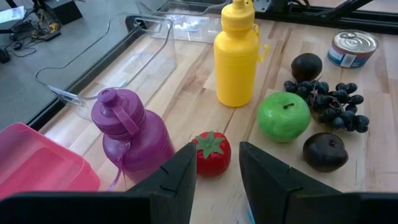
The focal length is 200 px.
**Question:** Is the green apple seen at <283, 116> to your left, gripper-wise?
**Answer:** No.

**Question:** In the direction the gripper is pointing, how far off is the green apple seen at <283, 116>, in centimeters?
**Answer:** Around 18.3cm.

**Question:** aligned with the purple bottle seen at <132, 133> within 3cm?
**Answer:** No.

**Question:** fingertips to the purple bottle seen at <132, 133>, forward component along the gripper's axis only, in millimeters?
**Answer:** Around 66mm.

